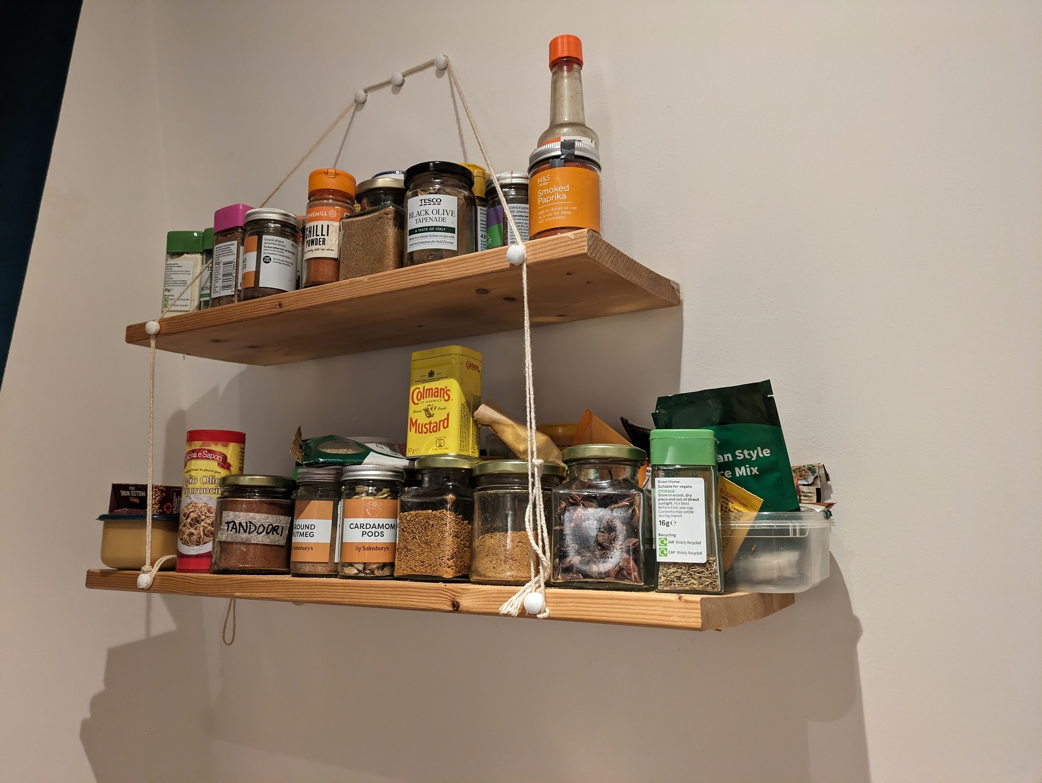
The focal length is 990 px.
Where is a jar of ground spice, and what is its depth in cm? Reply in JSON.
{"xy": [437, 521], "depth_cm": 72.7}
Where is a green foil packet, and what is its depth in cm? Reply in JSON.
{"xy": [739, 437], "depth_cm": 69.4}
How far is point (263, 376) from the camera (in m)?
1.085
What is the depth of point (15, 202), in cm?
103.0
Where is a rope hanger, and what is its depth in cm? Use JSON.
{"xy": [513, 254], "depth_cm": 70.8}
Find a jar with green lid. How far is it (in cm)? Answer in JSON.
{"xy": [687, 511], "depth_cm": 63.7}
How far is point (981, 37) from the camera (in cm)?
73.0
